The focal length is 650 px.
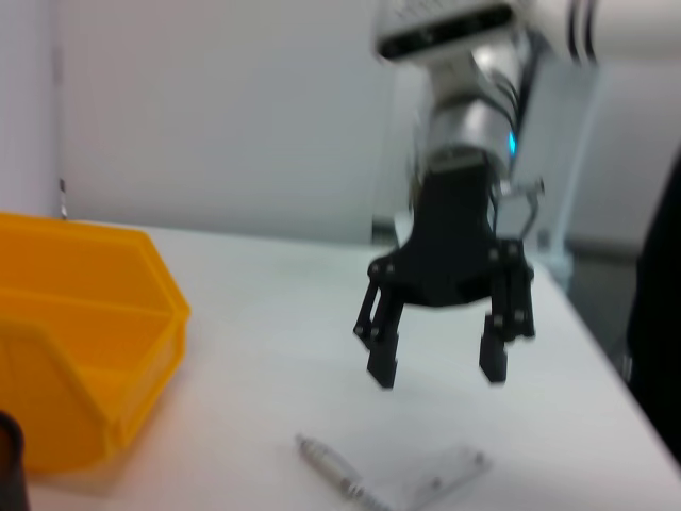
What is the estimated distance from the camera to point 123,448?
443 millimetres

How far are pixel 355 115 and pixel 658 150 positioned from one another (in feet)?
7.654

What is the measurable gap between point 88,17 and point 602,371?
0.672m

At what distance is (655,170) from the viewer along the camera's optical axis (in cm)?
273.5

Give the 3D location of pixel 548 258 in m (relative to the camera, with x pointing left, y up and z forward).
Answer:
(-0.686, 0.000, 2.081)

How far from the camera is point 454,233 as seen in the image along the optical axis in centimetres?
39.2

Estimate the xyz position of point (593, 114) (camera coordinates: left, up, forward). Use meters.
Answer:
(-0.752, 0.417, 1.897)

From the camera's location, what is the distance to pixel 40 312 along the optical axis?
0.503 meters

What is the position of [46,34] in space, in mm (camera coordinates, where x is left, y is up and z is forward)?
(331, 258, 754)

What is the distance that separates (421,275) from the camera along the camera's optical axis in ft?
1.256

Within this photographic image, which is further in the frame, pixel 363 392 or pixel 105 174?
pixel 105 174

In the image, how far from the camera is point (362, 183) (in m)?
0.821

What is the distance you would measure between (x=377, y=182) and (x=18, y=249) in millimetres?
449

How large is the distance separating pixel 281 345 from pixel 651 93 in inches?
99.26

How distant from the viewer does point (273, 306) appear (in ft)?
2.119

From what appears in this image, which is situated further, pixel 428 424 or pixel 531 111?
pixel 531 111

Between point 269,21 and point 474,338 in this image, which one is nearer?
point 474,338

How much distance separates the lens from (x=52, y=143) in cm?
80.1

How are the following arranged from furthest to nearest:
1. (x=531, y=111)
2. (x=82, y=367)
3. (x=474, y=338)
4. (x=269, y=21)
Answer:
(x=531, y=111) > (x=269, y=21) > (x=474, y=338) > (x=82, y=367)

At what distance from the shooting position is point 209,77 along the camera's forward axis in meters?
0.780

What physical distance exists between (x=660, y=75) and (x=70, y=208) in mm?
2460

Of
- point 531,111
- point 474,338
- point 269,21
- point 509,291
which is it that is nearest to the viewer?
point 509,291

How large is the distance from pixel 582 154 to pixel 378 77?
1.371 meters
